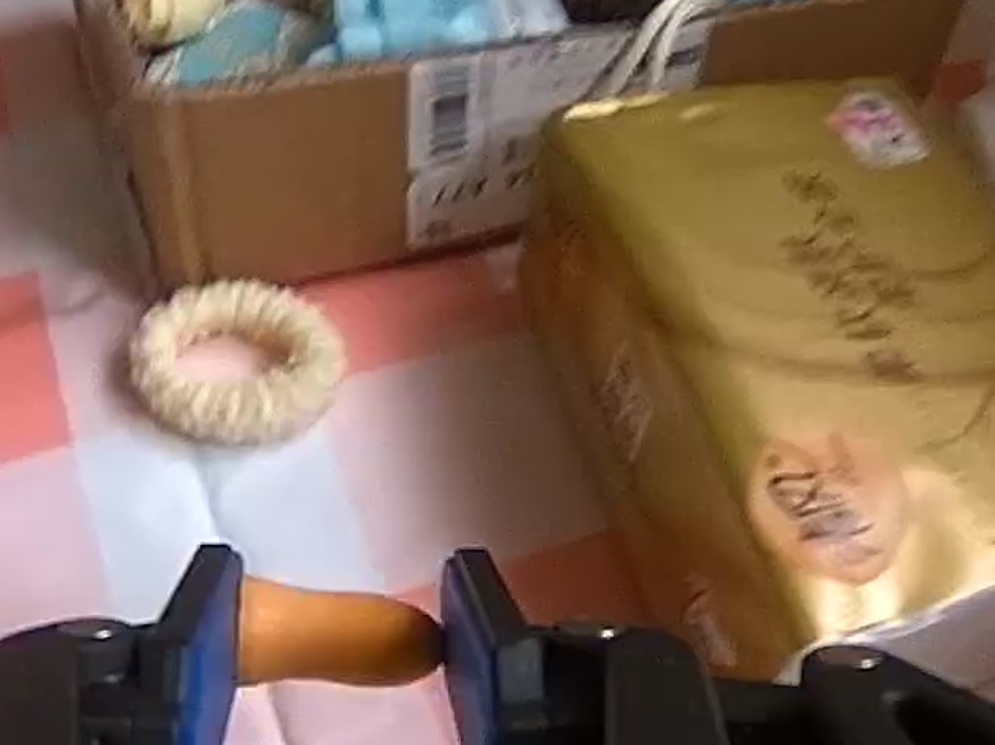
<question>Which vertical line of a 3x3 composition grid lies farther from the gold tissue pack: right or left?</question>
<answer>left</answer>
<question>In a smallest-to-largest lineup, would putting the gold tissue pack after the cream scrunchie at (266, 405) be a mistake?</question>
<answer>no</answer>
<question>If a lidar swept both from the same distance, which of the cream scrunchie or the gold tissue pack would it hit with more beams?</question>
<answer>the gold tissue pack</answer>
<question>Suppose a lens blur is added that grows stronger with distance from the camera. Which of the cream scrunchie or the orange foam earplug would be less blurred?</question>
<answer>the orange foam earplug</answer>
<question>Poking the gold tissue pack so it drifts toward the orange foam earplug: left or right side, as the camera sees it?</question>
<answer>right</answer>
<question>Suppose a lens blur is added that grows stronger with distance from the camera. Which of the orange foam earplug or the cream scrunchie would be more blurred?</question>
<answer>the cream scrunchie</answer>
